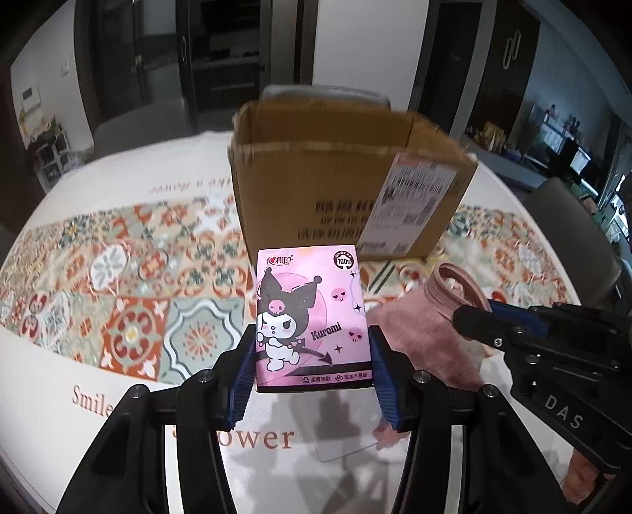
[request] Seen from the camera, does reaching the worktop at x=130, y=316 from its right put the hand between the pink tissue pack at x=312, y=320 and the worktop at x=130, y=316?
A. yes B. no
[reply] A
[request] If a sonar at the camera pinged, whose echo would come back last, the worktop at x=130, y=316 or the pink tissue pack at x=312, y=320?
A. the pink tissue pack B. the worktop
[reply] B
[request] Between the worktop at x=130, y=316 and the pink tissue pack at x=312, y=320, which has the larger pixel column number, counting from the image's left edge: the worktop at x=130, y=316 or the pink tissue pack at x=312, y=320?
A. the worktop B. the pink tissue pack
[reply] B
[request] Applying a synthetic depth-of-field filter focused right near the lens, which would lose more detail, the worktop at x=130, y=316 or the pink tissue pack at x=312, y=320?
A. the worktop B. the pink tissue pack
[reply] A
